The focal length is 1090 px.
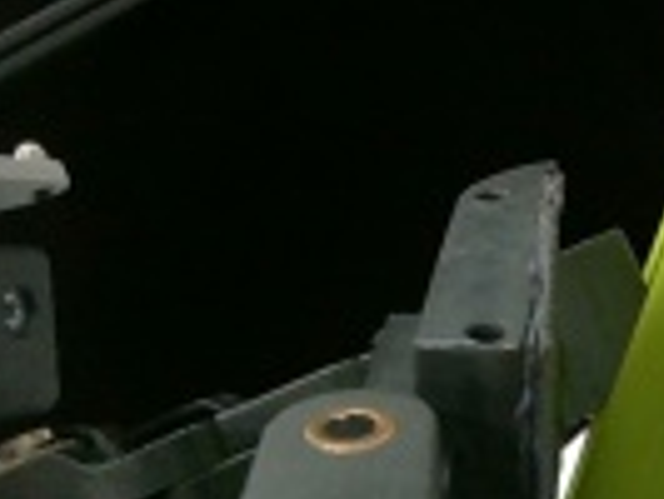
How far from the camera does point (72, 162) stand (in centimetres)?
120.5

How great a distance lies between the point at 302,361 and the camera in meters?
1.277

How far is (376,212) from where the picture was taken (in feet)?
4.276

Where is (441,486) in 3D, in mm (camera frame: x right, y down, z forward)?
(7, 15, 69)

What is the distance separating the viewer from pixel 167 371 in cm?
124.0

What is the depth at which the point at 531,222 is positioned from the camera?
10.1 cm

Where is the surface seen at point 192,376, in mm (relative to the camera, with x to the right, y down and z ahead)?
(-141, 136, 1248)

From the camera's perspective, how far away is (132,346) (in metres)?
1.230

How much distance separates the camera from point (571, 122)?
138.4cm

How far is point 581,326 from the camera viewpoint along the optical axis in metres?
0.153

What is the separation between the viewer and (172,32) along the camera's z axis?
1.237 meters

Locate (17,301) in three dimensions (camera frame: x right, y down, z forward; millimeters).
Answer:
(-53, 9, 210)
